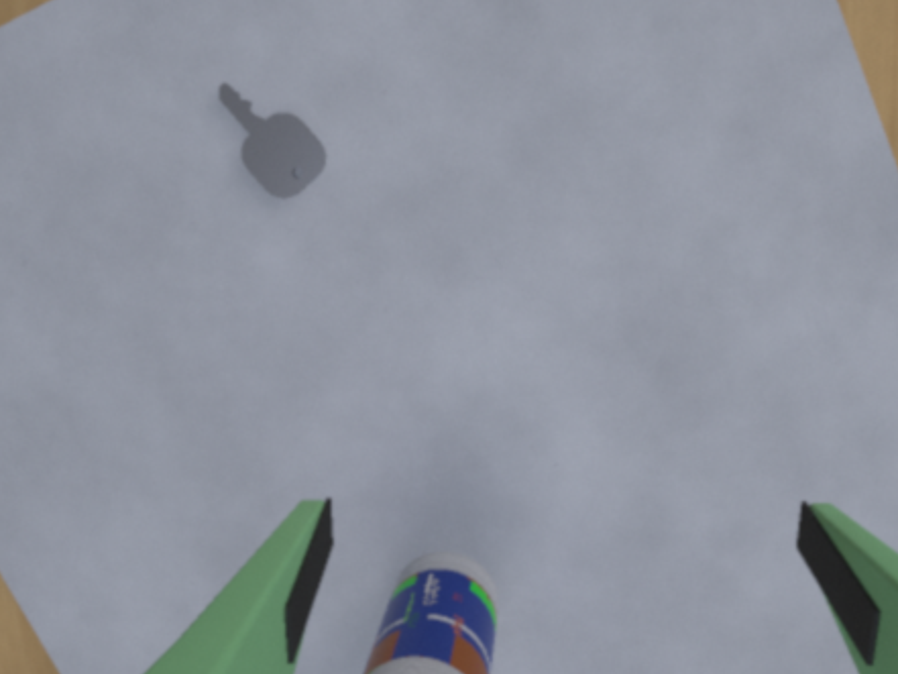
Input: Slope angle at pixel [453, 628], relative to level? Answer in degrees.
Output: 90
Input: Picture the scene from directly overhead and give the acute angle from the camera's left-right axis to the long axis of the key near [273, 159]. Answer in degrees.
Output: 49
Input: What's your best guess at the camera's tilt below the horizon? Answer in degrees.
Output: 75
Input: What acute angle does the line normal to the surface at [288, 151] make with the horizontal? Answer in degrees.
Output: 90
